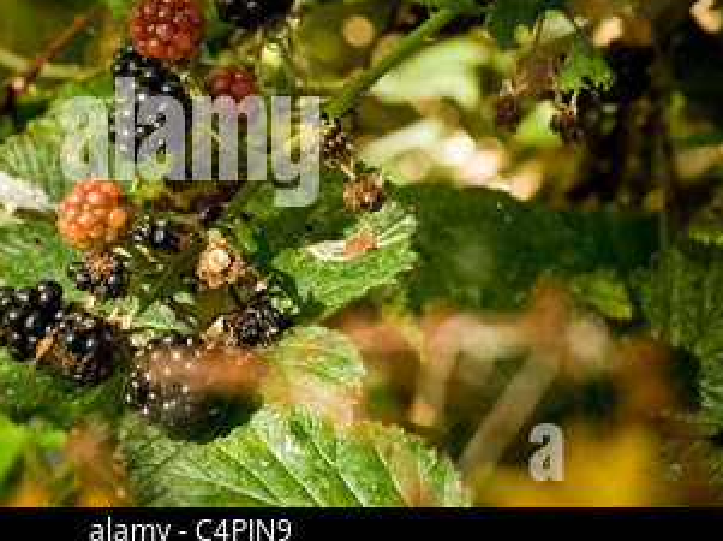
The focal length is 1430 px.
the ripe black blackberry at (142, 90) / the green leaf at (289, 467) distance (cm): 8.3
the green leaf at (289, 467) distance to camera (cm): 29.5
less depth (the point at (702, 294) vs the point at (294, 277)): point at (294, 277)
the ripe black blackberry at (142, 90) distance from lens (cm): 29.2
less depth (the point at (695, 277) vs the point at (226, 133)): point at (226, 133)
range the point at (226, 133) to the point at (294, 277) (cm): 3.4
